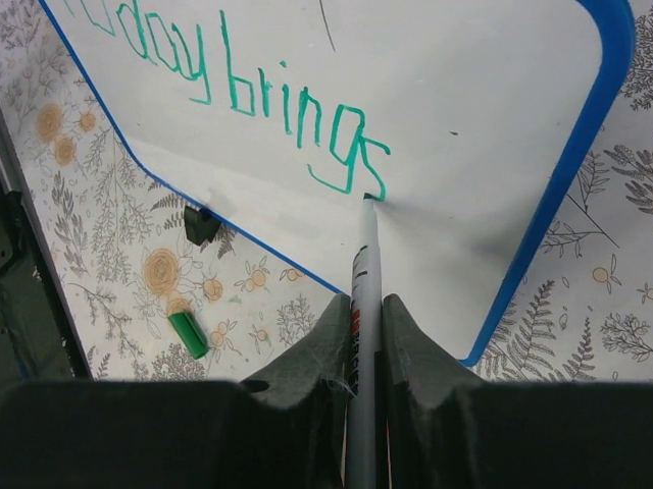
i need the depth for the surface at x=639, y=343
I need it in cm. Leave out the unit.
22.6
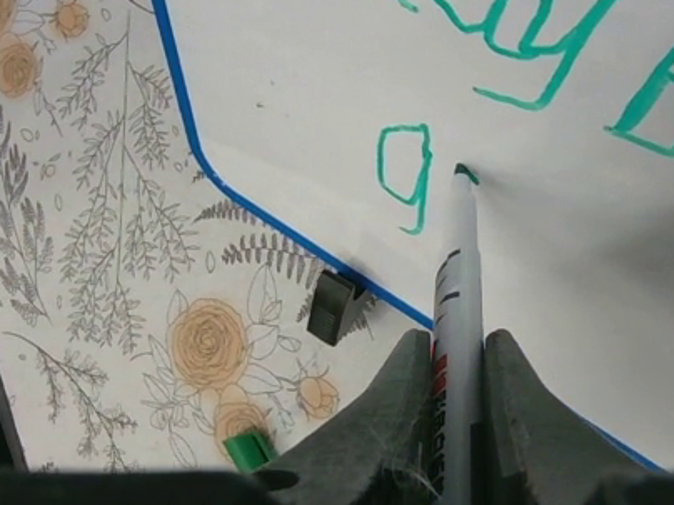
i need the depth for the surface at x=40, y=145
I need it in cm. Leave out the unit.
37.6
